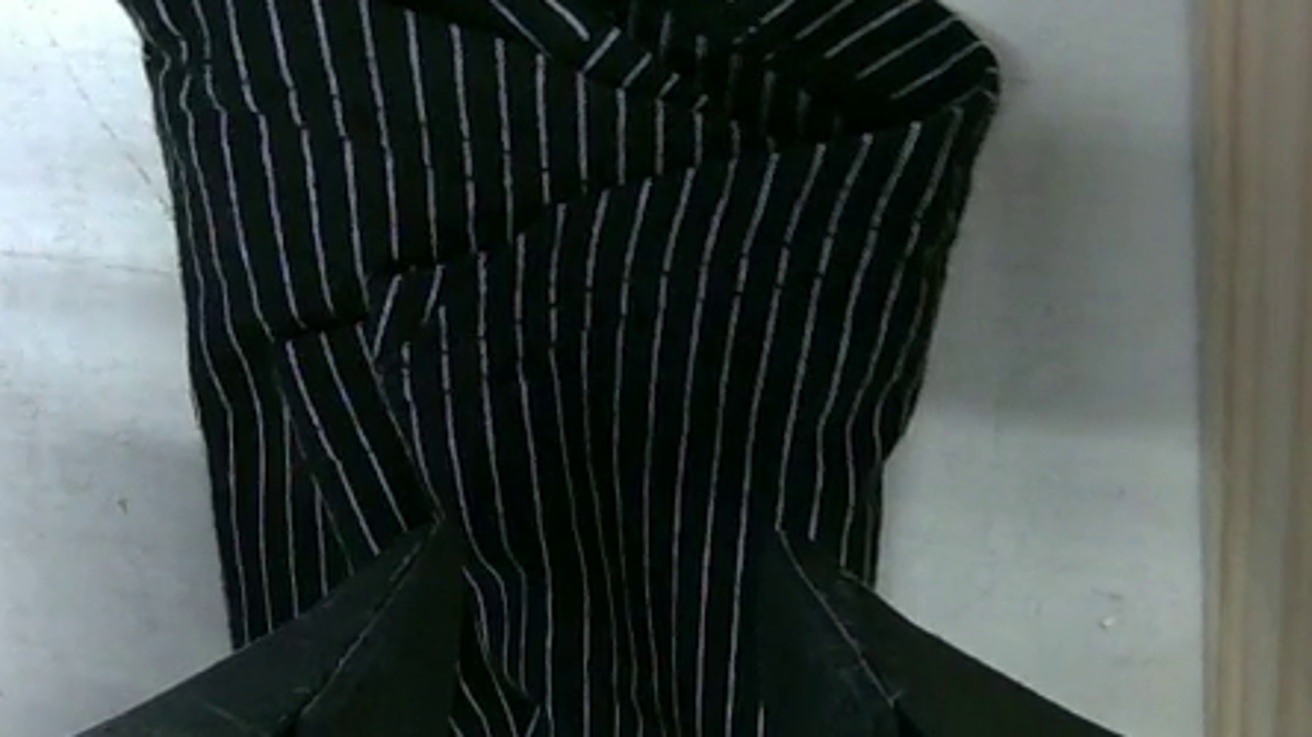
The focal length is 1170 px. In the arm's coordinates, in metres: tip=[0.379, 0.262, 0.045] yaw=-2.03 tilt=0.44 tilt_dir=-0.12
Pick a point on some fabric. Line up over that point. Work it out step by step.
Fabric: pixel (558, 246)
Where the gripper would land: (612, 440)
Error right in the picture ≈ -0.007 m
Error up in the picture ≈ 0.029 m
Picture right, in the arm's axes = (cos(yaw), sin(yaw)) = (cos(-2.03), sin(-2.03)) = (-0.443, -0.896)
Picture up, in the arm's axes = (-sin(yaw), cos(yaw)) = (0.896, -0.443)
Move = error right × picture right + error up × picture up = -0.007 × (-0.443, -0.896) + 0.029 × (0.896, -0.443) = (0.029, -0.007) m
New position = tip + move = (0.379, 0.262) + (0.029, -0.007) = (0.408, 0.255) m
Length of the move = √(0.029² + (-0.007)²) = 0.030 m
Lined up already (within 0.02 m)? 0.030 ≥ 0.02, so no
